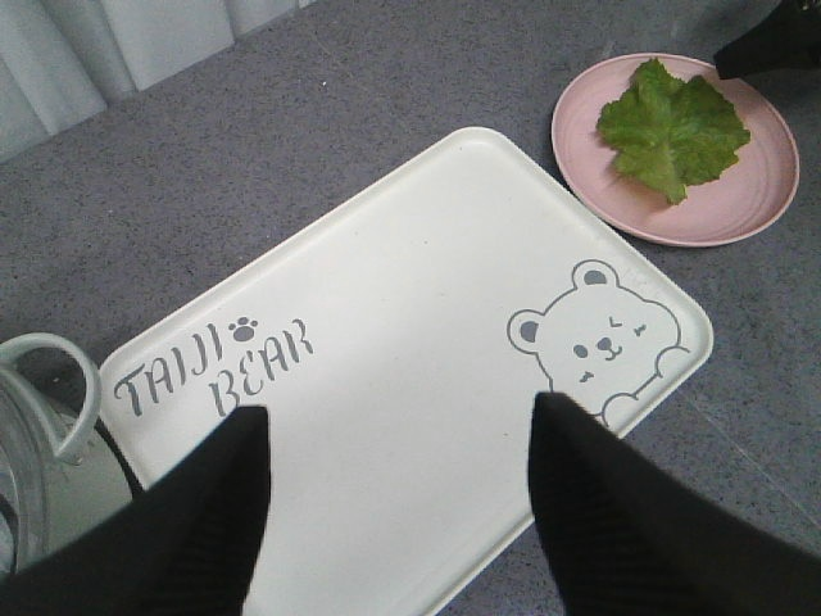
If a spotlight crossed the photo starting at the left edge, would it light the bear drawing before or after lighting the centre?
after
The bear drawing would fall on which page of a book spread, left or right, if the image is printed mirrored?
left
